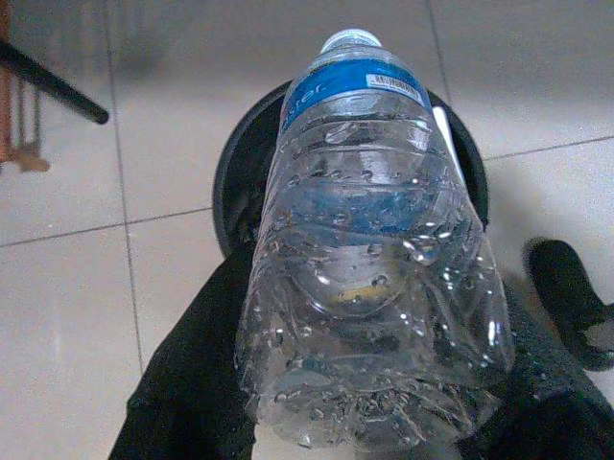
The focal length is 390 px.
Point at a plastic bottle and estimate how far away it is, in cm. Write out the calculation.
Pixel: (382, 229)
Endpoints: (261, 224), (495, 270)
Apparent size = sqrt((495 - 261)^2 + (270 - 224)^2) = 238 px
True size ≈ 4.9 cm
Distance from the camera = focal length * true size / apparent size = 390 * 4.9 / 238 = 8.0 cm
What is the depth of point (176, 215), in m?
0.629
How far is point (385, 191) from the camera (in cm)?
8.4
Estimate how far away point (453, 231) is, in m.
0.076
